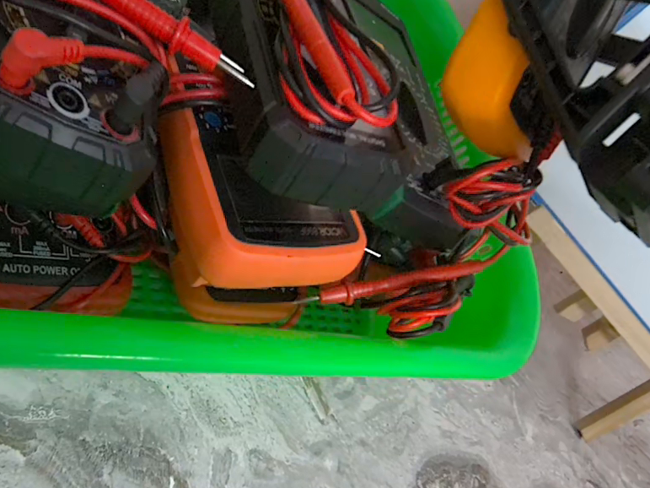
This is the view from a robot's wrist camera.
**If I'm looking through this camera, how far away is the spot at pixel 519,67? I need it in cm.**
24.6 cm

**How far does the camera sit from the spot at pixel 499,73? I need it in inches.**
9.7 in

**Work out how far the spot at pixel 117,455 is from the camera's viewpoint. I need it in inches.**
9.8 in

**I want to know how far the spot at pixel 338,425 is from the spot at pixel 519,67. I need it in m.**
0.207 m

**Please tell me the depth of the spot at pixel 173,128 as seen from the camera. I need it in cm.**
23.3 cm

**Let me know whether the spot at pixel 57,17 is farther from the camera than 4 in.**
yep

